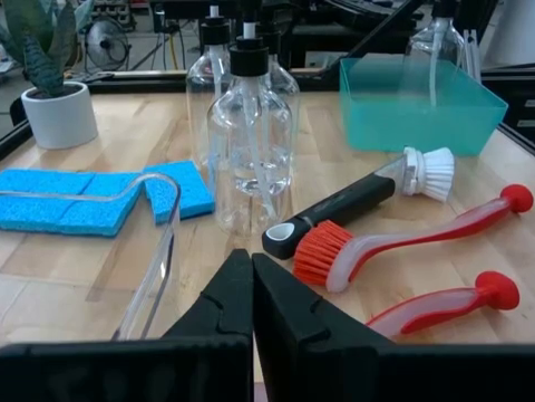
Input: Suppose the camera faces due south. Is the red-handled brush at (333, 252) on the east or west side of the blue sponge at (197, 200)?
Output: West.
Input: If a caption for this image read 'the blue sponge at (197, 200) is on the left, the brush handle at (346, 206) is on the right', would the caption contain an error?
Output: No.
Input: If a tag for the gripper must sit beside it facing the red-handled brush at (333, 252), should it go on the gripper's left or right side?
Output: Right.
